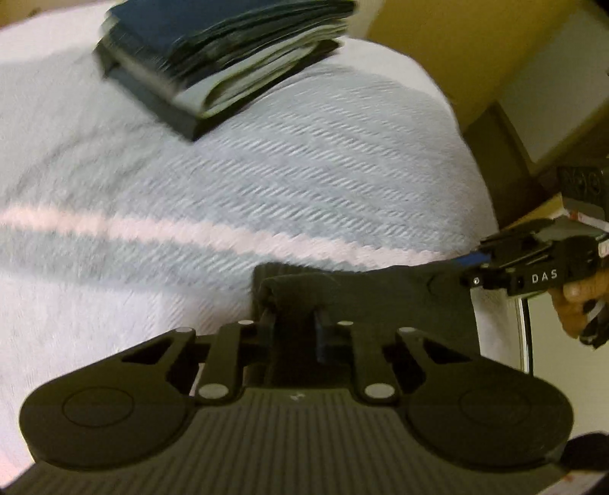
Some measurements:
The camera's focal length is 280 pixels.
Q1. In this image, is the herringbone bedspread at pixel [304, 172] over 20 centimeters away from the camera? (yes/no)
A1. yes

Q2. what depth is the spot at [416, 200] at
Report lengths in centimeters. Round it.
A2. It's 35 centimeters away.

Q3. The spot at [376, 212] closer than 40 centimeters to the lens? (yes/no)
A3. yes

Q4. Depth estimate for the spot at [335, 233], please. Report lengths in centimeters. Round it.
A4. Its depth is about 30 centimeters.

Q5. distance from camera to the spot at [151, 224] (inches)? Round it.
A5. Roughly 10 inches.

